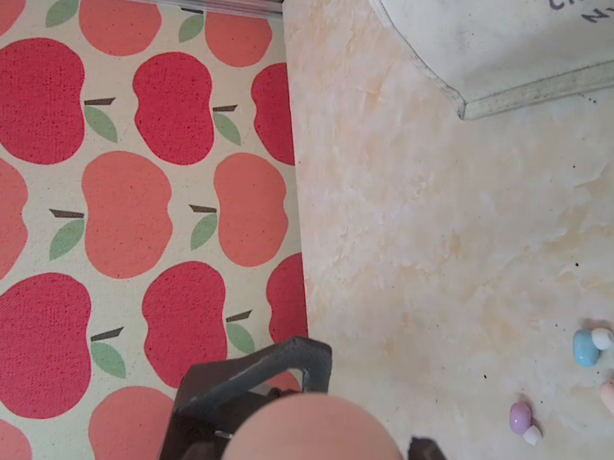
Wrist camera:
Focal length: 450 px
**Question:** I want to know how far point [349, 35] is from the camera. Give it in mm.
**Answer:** Approx. 576 mm.

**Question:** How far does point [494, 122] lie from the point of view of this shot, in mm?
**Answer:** Approx. 365 mm.

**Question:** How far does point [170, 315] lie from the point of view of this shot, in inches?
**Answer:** Approx. 28.6 in.

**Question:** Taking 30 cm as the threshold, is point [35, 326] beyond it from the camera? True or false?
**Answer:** True.

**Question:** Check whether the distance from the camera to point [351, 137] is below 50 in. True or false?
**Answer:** True.

